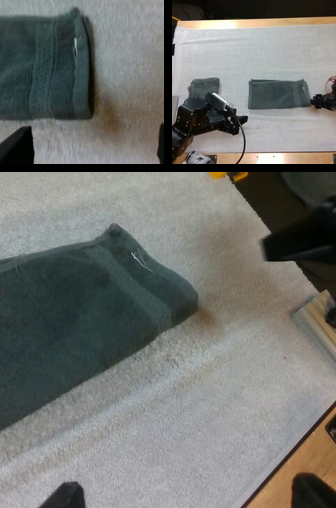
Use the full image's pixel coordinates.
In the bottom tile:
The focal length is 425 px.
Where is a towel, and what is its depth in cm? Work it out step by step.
Position in the image: (43, 322)
Edges: (8, 258), (80, 383)
Apparent size = sqrt((80 - 8)^2 + (383 - 258)^2) = 144 px
Physical size ≈ 13.8 cm
Distance from the camera = focal length * physical size / apparent size = 425 * 13.8 / 144 = 40.7 cm
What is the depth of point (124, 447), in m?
0.382
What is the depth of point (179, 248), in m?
0.535
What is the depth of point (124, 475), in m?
0.371
